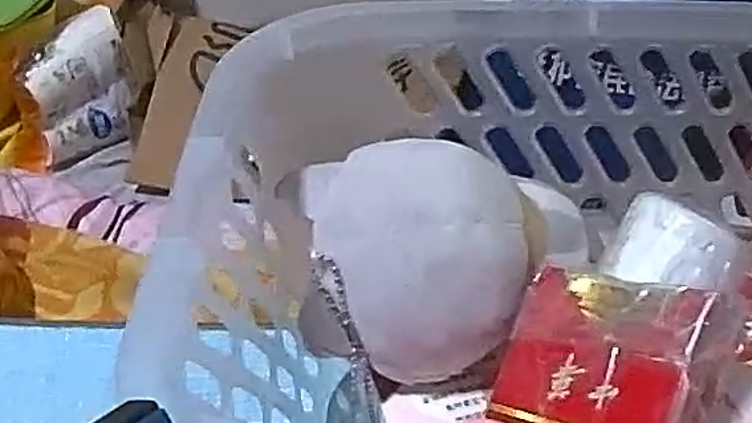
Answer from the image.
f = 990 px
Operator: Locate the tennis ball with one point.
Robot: I can't answer that: there isn't a tennis ball in the photo.
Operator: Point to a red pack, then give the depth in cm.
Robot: (610, 373), 24.6 centimeters
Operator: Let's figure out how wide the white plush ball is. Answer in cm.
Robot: Around 6.9 centimeters across.
